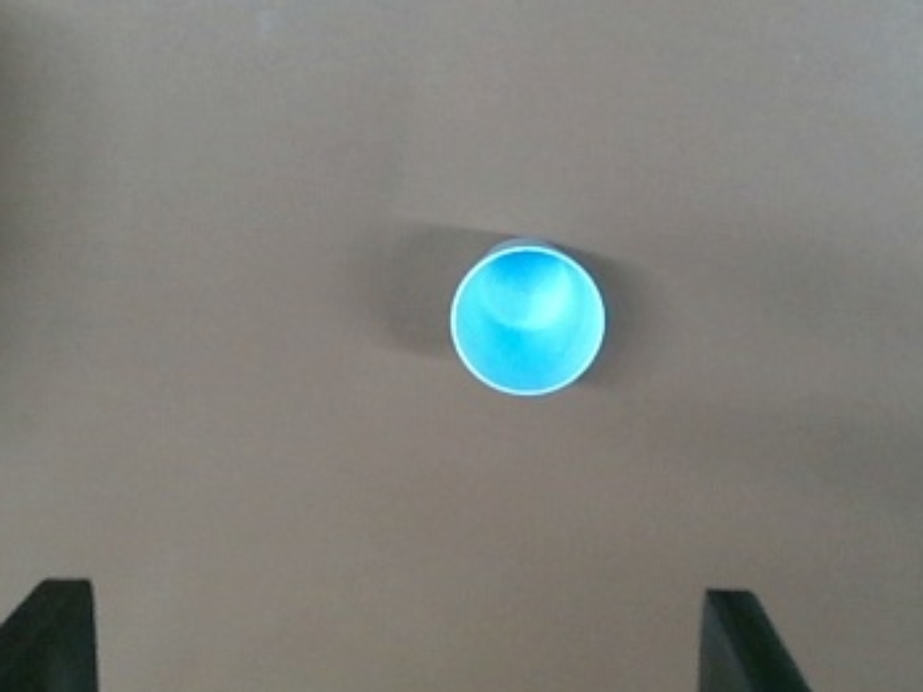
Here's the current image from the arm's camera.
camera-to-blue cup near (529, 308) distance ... 59.4 centimetres
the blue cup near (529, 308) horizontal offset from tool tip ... 4.7 centimetres right
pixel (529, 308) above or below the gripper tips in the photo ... above
